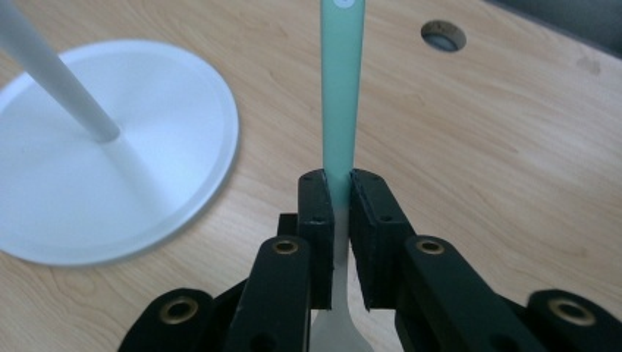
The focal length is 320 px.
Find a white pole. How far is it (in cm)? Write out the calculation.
Pixel: (22, 43)
Edges: (40, 84), (64, 64)
Apparent size = √((64 - 40)² + (84 - 64)²) = 31 px
Real size ≈ 1.7 cm
Distance from the camera = focal length × real size / apparent size = 320 × 1.7 / 31 = 17.5 cm
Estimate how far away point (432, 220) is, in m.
0.252
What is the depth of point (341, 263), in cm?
12.4
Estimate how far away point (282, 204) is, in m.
0.251
